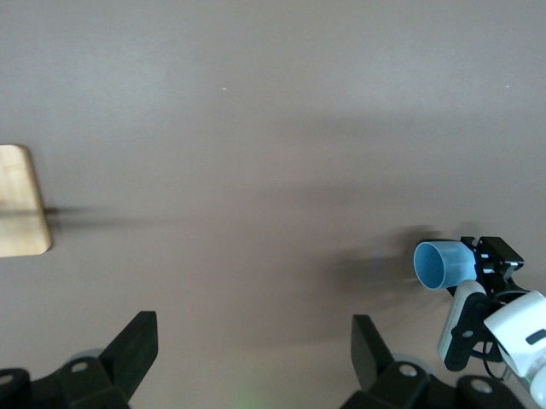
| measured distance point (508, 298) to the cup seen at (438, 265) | 0.119 m. |
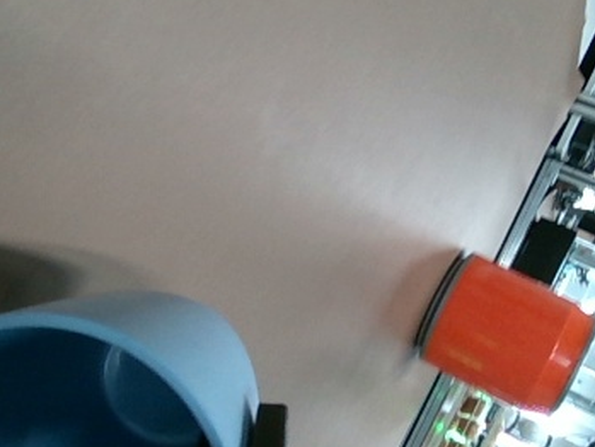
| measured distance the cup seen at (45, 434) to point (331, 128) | 0.228 m. |
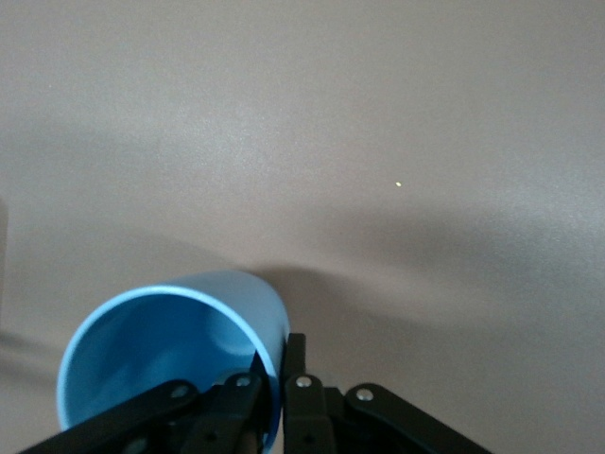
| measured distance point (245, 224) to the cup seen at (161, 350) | 0.088 m. |
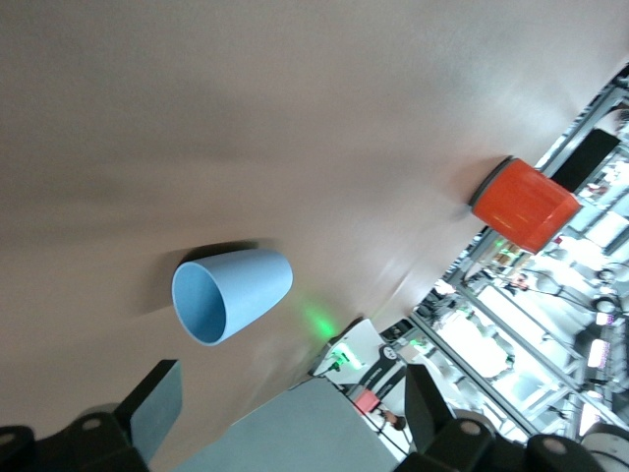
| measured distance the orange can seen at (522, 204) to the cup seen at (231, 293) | 0.844 m. |
